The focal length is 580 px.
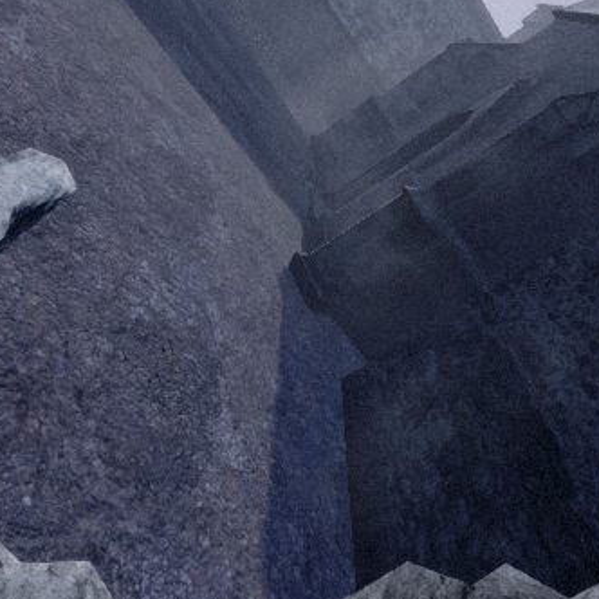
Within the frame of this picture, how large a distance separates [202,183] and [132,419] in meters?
4.53

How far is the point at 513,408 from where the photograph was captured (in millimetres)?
6349

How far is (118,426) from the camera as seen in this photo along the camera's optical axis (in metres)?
4.53

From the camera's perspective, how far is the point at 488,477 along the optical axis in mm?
6009

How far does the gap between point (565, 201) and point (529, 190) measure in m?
0.68

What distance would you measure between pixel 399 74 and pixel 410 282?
1569 cm

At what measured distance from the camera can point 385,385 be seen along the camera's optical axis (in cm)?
813

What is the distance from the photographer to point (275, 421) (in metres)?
6.58

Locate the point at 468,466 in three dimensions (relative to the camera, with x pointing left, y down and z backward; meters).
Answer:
(-1.77, 1.68, -6.26)

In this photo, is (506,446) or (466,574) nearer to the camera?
(466,574)

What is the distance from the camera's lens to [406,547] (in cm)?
613

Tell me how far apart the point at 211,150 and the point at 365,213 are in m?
3.34

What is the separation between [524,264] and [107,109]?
7215mm

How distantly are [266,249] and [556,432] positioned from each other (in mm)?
5002

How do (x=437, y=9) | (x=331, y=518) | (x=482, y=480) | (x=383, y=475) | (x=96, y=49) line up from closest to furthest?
(x=482, y=480), (x=331, y=518), (x=383, y=475), (x=96, y=49), (x=437, y=9)

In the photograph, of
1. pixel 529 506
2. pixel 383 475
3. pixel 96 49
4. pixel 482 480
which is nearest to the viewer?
pixel 529 506

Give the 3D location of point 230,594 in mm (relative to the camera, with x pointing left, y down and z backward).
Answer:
(488, 2099, -4671)

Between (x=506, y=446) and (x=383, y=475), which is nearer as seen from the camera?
(x=506, y=446)

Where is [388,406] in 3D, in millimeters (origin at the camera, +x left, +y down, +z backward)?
(-1181, 1332, -7774)

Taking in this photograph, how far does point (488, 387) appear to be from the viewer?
6.81 metres

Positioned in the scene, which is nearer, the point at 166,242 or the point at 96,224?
the point at 96,224

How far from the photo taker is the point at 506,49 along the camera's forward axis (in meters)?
13.9

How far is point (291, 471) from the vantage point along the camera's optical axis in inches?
249
